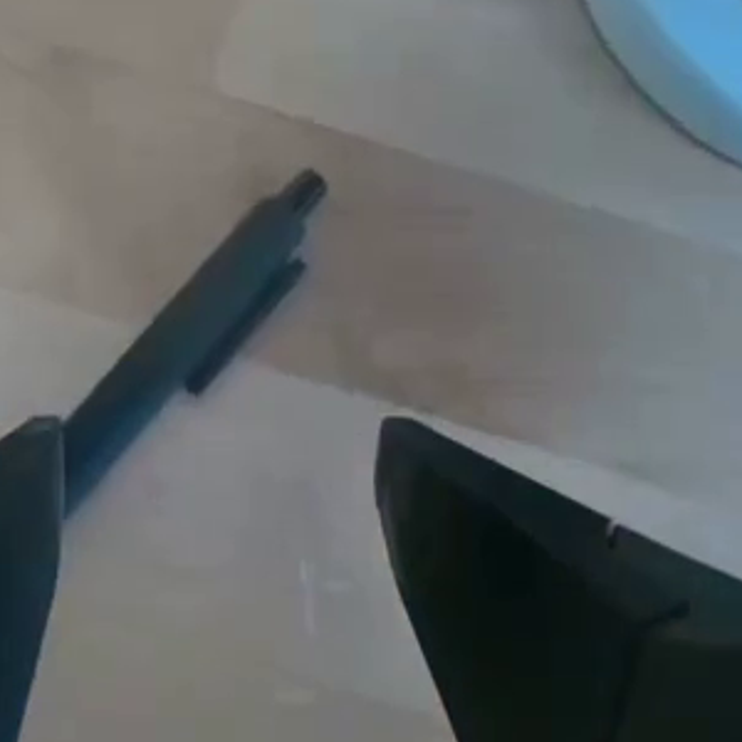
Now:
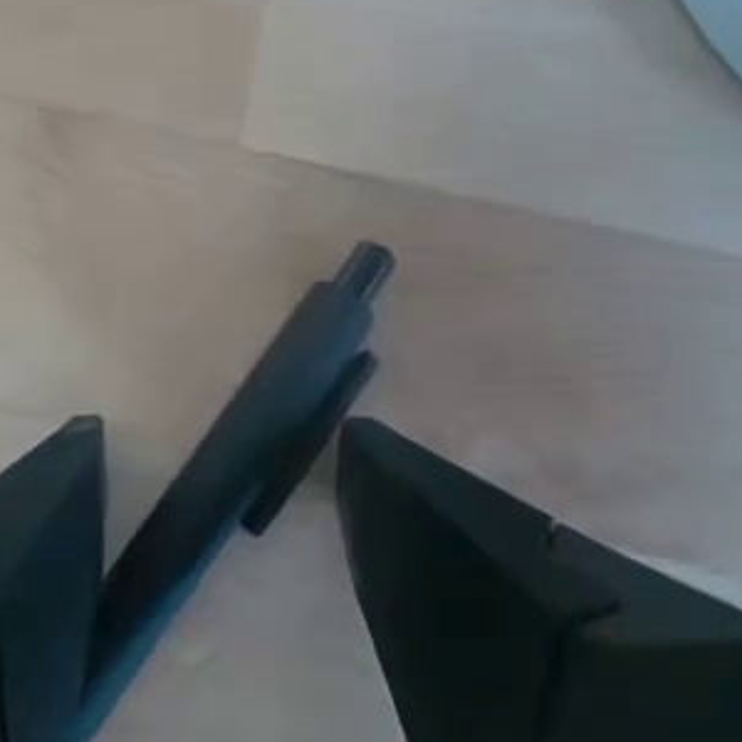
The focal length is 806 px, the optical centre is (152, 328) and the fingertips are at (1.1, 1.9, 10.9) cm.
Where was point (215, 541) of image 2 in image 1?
[160, 398]
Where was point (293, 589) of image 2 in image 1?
[225, 439]
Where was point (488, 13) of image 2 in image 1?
[427, 3]
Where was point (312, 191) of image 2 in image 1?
[267, 128]
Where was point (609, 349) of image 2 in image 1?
[494, 274]
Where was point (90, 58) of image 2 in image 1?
[93, 9]
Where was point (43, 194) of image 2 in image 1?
[44, 112]
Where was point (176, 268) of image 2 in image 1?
[147, 179]
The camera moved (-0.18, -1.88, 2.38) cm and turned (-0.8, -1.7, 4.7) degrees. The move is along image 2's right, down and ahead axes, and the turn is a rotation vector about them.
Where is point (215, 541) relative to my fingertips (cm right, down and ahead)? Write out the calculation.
Same point in image 1: (160, 398)
Lens distortion: small
With the camera's turn undone = (160, 398) rotated by (0.8, 1.7, -4.7) degrees = (189, 385)
Parallax in y = 385 − 541 = -156 px
Pixels from centre = 385 − 328 = 57 px
Depth = (focal length × move down − pixels from centre × move ahead) ÷ parallax = (806 × (-1.88) − 57 × 2.38) ÷ (-156) = (-1515.28 − 135.66) ÷ (-156) = -1650.94 ÷ (-156) = 10.6 cm
Right of the camera = (x − centre x) × depth ÷ focal length = (215 − 152) × 10.6 ÷ 806 = 0.8 cm
Down from the camera = (y − centre y) × depth ÷ focal length = (541 − 328) × 10.6 ÷ 806 = 2.8 cm
From the fingertips = (right, down, depth) − fingertips = (0.8, 2.8, 10.6) − (1.1, 1.9, 10.9) = (-0.3, 0.9, -0.3) cm
Between the fingers? yes
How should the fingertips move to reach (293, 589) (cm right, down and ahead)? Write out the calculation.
Same point in image 1: (225, 439)
Lens distortion: small
With the camera's turn undone = (225, 439) rotated by (0.8, 1.7, -4.7) degrees = (257, 421)
Parallax in y = 421 − 589 = -168 px
Pixels from centre = 421 − 328 = 93 px
Depth = (focal length × move down − pixels from centre × move ahead) ÷ parallax = (806 × (-1.88) − 93 × 2.38) ÷ (-168) = (-1515.28 − 221.34) ÷ (-168) = -1736.62 ÷ (-168) = 10.3 cm
Right of the camera = (x − centre x) × depth ÷ focal length = (293 − 152) × 10.3 ÷ 806 = 1.8 cm
Down from the camera = (y − centre y) × depth ÷ focal length = (589 − 328) × 10.3 ÷ 806 = 3.3 cm
From the fingertips = (right, down, depth) − fingertips = (1.8, 3.3, 10.3) − (1.1, 1.9, 10.9) = (0.7, 1.4, -0.6) cm
Between the fingers? maybe
